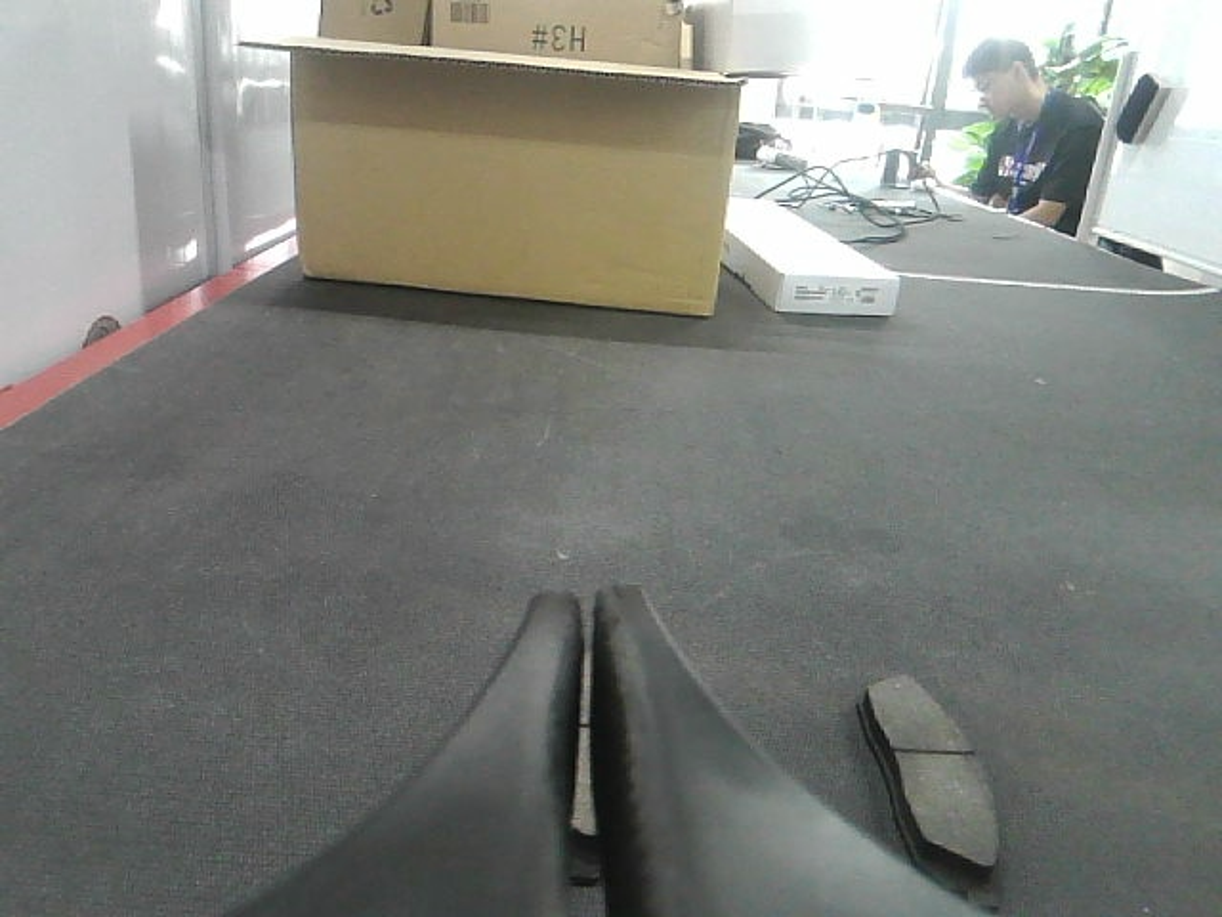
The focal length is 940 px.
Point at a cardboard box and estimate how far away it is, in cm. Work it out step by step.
Location: (461, 170)
Edge pixels: (294, 156), (726, 195)
Size in pixels = sqrt((726 - 294)^2 + (195 - 156)^2) = 434 px
Real size ≈ 45.1 cm
Distance = focal length * real size / size in pixels = 940 * 45.1 / 434 = 97.7 cm
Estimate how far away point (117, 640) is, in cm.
41.4
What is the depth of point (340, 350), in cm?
82.3
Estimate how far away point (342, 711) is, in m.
0.380
